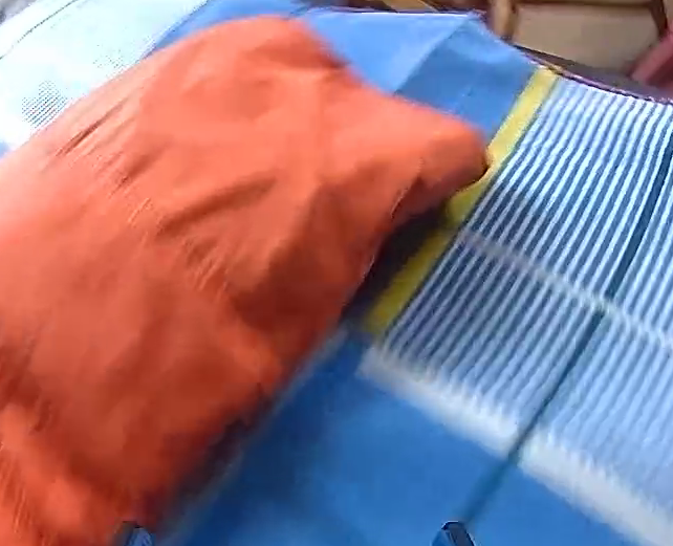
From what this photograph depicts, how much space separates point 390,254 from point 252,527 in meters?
0.075

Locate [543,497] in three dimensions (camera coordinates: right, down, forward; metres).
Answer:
(0.043, 0.044, 0.122)

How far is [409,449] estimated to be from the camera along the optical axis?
13.5cm

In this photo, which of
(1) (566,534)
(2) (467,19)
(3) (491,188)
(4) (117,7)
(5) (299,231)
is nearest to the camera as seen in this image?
(1) (566,534)

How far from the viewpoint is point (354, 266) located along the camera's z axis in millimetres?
145

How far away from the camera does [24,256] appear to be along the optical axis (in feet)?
0.481

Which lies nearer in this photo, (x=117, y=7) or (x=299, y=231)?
(x=299, y=231)

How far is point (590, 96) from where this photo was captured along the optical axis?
183mm

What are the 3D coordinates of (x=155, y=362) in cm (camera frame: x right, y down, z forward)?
(-3.7, 1.8, 13.0)

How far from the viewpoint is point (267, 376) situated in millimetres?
135

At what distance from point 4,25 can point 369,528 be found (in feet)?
1.121

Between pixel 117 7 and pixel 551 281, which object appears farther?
pixel 117 7

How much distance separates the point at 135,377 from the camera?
0.128 m

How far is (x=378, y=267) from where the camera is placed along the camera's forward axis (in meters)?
0.164

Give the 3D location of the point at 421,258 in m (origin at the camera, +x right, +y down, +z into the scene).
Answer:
(0.021, -0.004, 0.163)

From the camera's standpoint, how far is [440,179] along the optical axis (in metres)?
0.152

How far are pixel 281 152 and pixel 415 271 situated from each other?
0.044 meters

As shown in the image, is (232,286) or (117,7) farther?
(117,7)

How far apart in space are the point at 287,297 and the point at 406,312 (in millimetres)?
32

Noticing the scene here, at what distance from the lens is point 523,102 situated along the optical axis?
0.611 feet

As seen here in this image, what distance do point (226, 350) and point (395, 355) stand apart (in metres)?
0.040

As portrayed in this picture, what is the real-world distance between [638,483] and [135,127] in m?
0.148

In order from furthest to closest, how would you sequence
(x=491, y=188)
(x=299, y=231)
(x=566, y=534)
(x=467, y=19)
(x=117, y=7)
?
(x=117, y=7)
(x=467, y=19)
(x=491, y=188)
(x=299, y=231)
(x=566, y=534)
